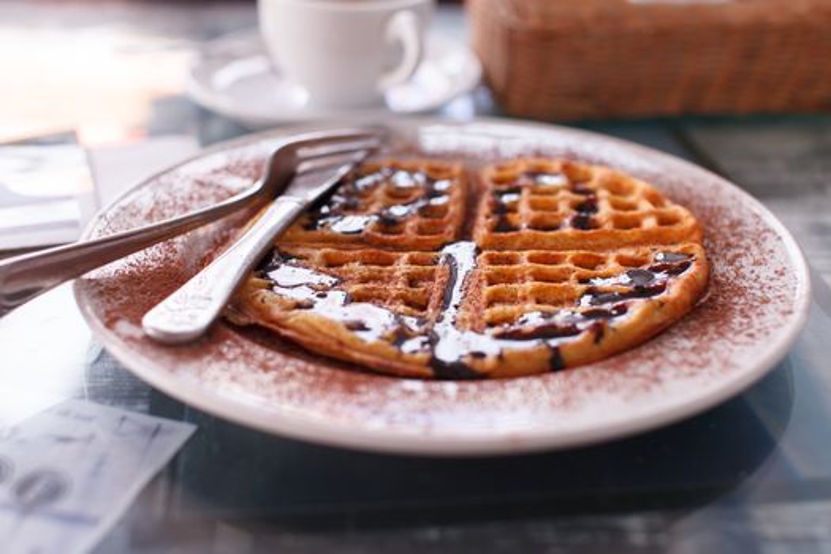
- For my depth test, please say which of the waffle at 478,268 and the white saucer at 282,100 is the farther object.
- the white saucer
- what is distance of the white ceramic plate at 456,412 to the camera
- 44.8 cm
